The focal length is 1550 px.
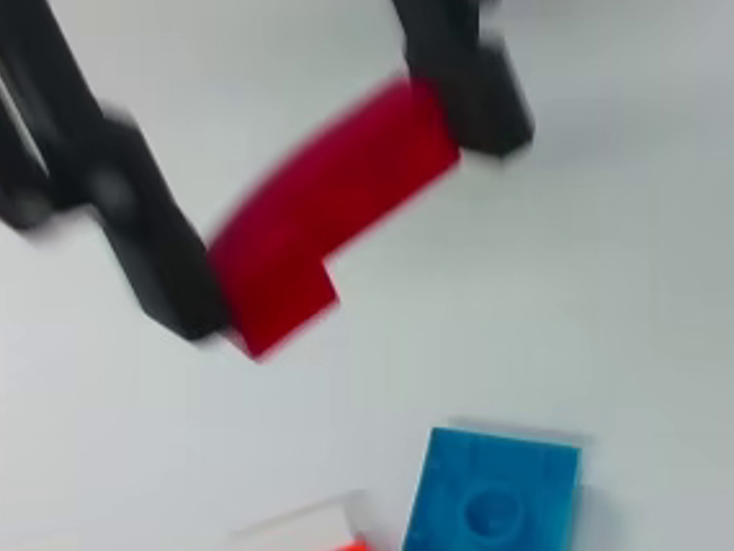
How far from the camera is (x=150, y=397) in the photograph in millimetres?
352

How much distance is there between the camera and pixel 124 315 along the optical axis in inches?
14.35

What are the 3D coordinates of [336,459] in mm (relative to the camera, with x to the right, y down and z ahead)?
(-7, 40, 334)

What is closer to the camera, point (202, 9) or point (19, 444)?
point (19, 444)

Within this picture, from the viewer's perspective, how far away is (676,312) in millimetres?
335

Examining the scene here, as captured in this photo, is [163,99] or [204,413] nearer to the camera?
[204,413]

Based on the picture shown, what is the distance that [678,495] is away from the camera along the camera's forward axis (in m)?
0.314

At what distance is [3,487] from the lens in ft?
1.141

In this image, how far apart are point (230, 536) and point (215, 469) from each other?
16 mm

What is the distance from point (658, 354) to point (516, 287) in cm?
3.6

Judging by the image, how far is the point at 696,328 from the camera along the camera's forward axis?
0.332 meters

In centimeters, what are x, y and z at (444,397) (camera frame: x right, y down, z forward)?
(1.7, 2.7, 33.6)

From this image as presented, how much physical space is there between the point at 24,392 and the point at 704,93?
17.1 cm

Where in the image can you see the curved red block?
(336, 199)

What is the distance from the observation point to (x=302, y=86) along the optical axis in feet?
1.273

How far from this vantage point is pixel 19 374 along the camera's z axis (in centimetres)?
36.2

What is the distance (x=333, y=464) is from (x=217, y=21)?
0.131 meters

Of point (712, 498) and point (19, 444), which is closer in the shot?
point (712, 498)
